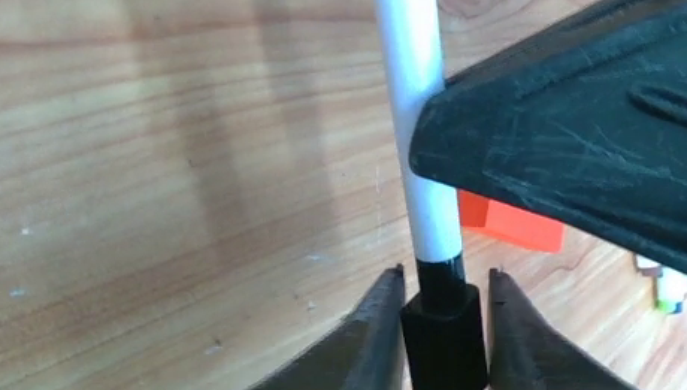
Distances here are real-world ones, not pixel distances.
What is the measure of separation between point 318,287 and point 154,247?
45mm

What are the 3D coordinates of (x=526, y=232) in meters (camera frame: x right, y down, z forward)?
(0.061, 0.012, 0.208)

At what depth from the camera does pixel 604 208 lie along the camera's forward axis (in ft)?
0.336

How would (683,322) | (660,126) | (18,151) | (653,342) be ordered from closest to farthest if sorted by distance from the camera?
(660,126), (18,151), (653,342), (683,322)

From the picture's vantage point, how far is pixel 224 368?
0.148 metres

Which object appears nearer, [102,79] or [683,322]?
[102,79]

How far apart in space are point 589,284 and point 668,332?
4.49 inches

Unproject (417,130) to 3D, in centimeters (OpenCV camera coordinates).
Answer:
(1.2, -1.0, 10.3)

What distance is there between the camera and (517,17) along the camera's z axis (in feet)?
0.734

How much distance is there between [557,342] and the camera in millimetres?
96

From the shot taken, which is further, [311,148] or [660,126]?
[311,148]

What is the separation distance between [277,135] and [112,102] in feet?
0.124

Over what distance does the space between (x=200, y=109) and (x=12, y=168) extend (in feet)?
0.122

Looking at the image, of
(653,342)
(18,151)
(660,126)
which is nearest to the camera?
(660,126)

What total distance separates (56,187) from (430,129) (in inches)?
2.69

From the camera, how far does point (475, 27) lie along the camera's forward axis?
207 millimetres

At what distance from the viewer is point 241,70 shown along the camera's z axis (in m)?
0.149

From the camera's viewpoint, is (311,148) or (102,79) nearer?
(102,79)

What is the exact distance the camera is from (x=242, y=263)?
0.494ft

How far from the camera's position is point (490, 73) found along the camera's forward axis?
0.100 m

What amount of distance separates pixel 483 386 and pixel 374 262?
5.9cm

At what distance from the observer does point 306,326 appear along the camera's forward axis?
0.163 meters

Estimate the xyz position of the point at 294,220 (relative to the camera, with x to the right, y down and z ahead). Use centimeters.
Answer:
(-1.1, 0.6, 16.0)
